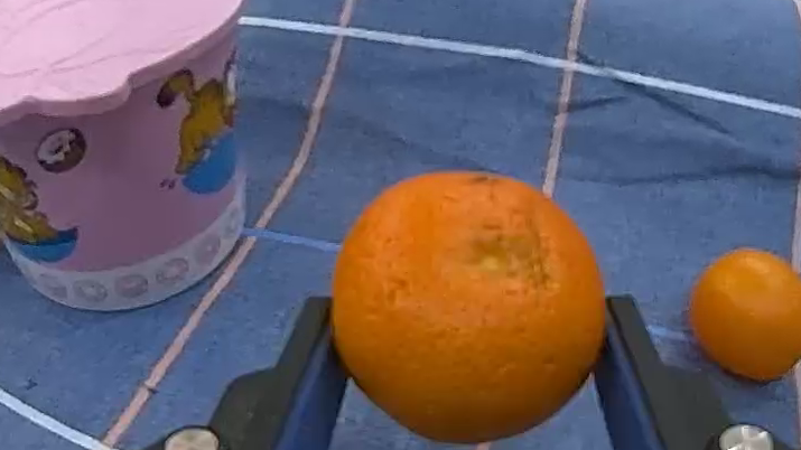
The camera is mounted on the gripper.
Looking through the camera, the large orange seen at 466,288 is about 9.7 cm away.
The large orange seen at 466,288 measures 4.2 cm across.
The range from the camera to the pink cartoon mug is 13.9 cm.
